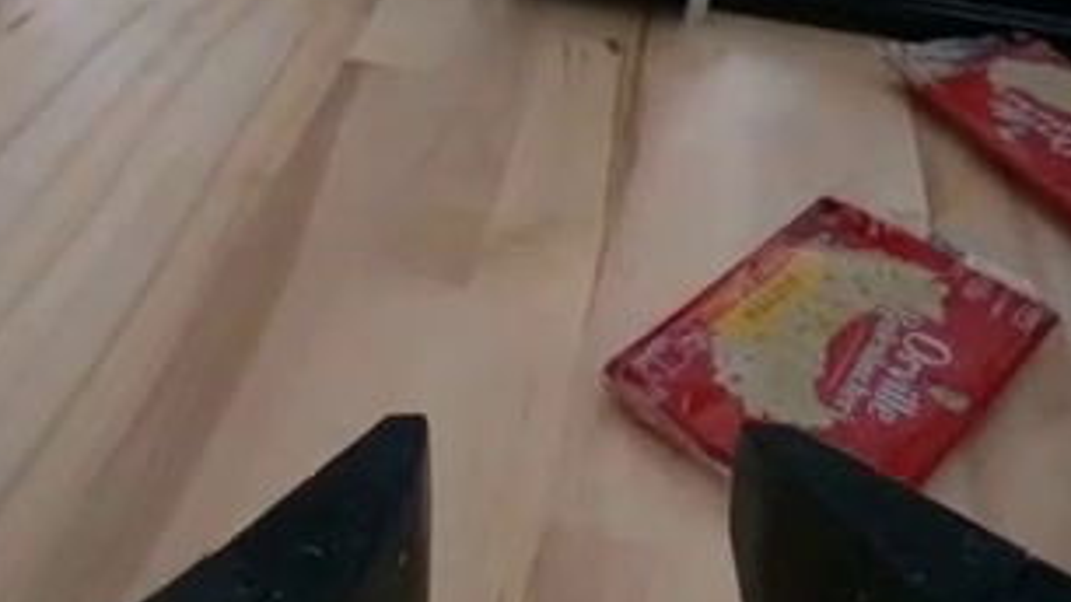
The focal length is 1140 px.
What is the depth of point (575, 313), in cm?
44.1
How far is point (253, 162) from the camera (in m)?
0.501
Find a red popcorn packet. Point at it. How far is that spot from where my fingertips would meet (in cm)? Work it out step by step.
Where the fingertips would meet: at (595, 476), depth ≈ 11.0 cm
Red popcorn packet: at (859, 337), depth ≈ 41.9 cm
Forward = object depth - fingertip depth = 41.9 - 11.0 = 30.9 cm
Right of the fingertips ≈ 12.7 cm
Down from the fingertips ≈ 0.3 cm
Straight-line distance = sqrt(forward^2 + right^2 + down^2) = sqrt(30.9^2 + 12.7^2 + 0.3^2) = 33.4 cm
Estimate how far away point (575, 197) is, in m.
0.500
